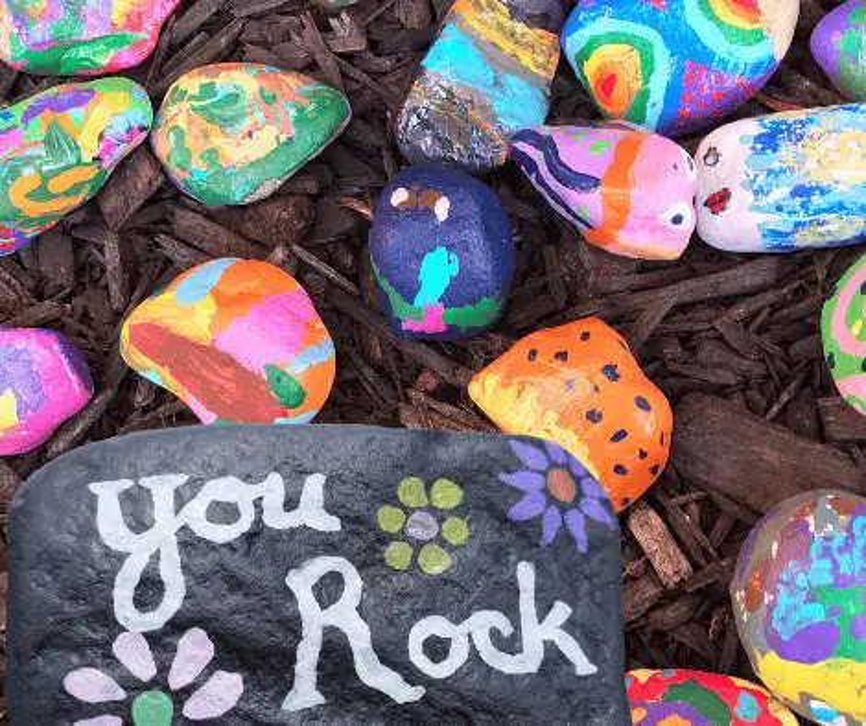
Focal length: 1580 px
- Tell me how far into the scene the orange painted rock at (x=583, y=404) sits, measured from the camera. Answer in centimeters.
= 55.0
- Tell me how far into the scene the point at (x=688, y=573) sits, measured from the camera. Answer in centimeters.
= 57.7
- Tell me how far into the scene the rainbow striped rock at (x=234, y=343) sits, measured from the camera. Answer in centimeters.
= 56.1
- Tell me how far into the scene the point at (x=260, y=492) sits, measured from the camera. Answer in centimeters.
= 47.0
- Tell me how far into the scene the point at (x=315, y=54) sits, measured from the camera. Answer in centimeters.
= 61.4
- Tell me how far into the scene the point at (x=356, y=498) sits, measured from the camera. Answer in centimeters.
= 47.0
